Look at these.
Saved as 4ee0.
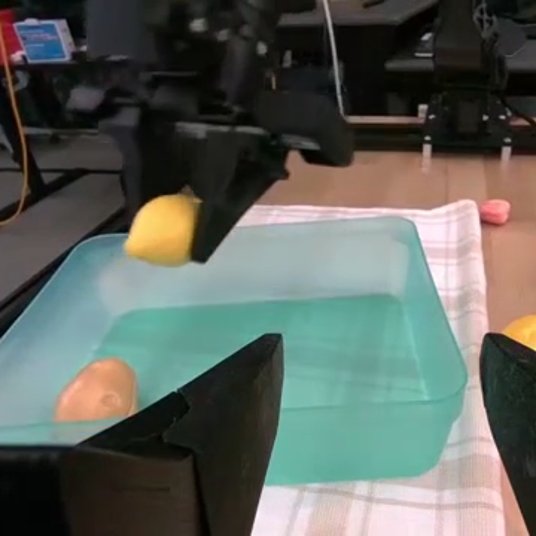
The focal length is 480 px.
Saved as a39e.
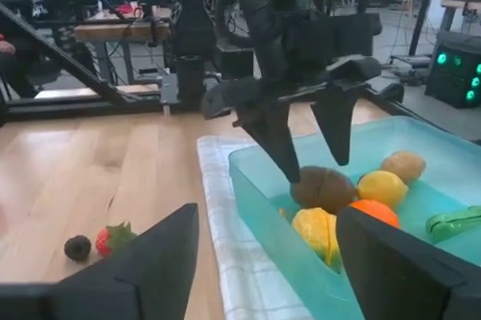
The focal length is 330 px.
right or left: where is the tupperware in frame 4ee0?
right
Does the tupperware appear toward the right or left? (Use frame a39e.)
right
